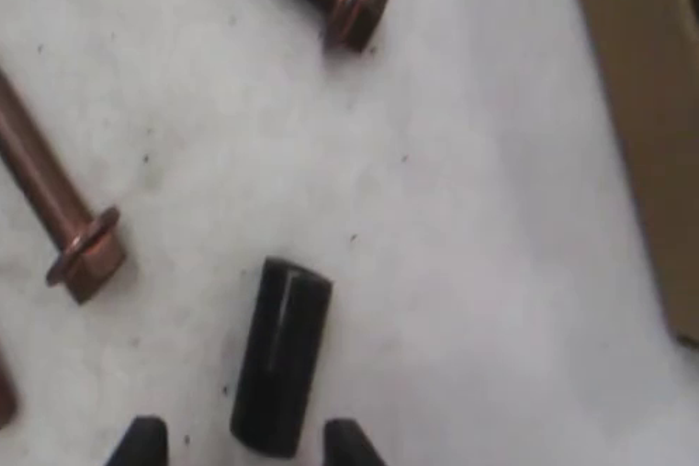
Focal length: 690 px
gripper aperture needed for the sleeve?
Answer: 1.6 cm
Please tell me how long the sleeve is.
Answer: 4.2 cm
